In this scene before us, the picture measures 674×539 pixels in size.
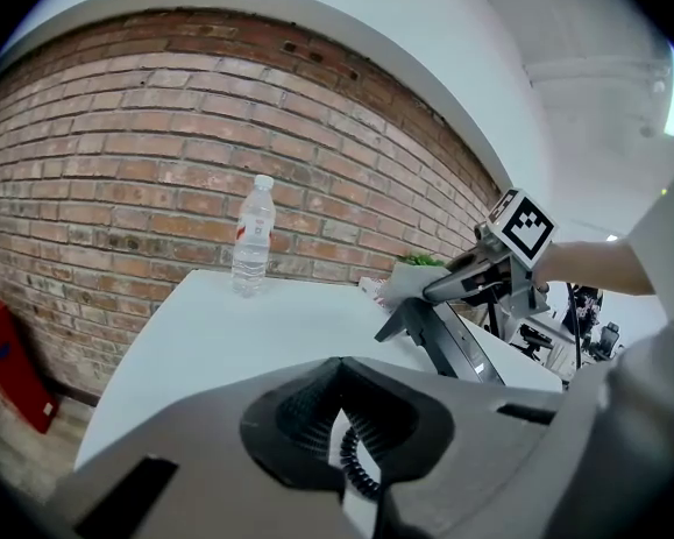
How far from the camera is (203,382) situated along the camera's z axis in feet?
0.433

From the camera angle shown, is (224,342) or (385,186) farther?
(385,186)

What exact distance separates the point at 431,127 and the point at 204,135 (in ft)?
2.366

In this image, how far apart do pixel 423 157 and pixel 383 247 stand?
36.2 cm

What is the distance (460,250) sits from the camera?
790 mm

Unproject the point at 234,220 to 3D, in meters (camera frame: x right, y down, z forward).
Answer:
(-0.243, -0.117, 0.376)

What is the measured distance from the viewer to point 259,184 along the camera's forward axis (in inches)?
10.88

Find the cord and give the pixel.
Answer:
(353,454)

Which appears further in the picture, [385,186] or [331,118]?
[385,186]

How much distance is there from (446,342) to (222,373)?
0.276 meters

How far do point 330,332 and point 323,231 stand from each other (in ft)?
0.927

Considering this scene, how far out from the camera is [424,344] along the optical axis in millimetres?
214

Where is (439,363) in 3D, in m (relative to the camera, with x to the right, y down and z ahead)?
(0.131, 0.121, 0.190)

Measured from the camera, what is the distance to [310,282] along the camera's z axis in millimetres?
500

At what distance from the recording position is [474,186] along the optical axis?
0.702 metres

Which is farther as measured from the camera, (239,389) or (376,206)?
(376,206)

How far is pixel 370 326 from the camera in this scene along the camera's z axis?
34.7cm

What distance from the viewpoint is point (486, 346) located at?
14.07 inches
